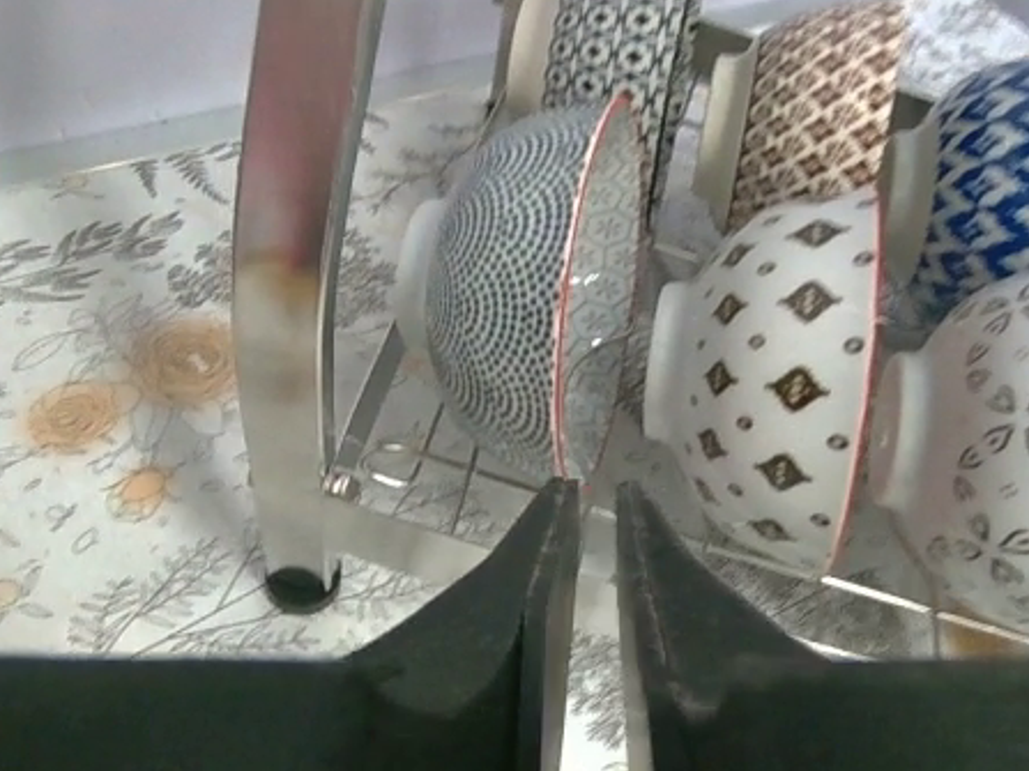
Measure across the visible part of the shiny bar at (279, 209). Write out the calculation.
Actual size ≈ 2.0 cm
Opposite edges: (235, 205), (345, 216)
Size in pixels = √((345 - 235)² + (216 - 205)²) = 111 px
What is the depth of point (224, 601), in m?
0.28
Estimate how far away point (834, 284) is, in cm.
22.0
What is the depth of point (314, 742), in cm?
3.3
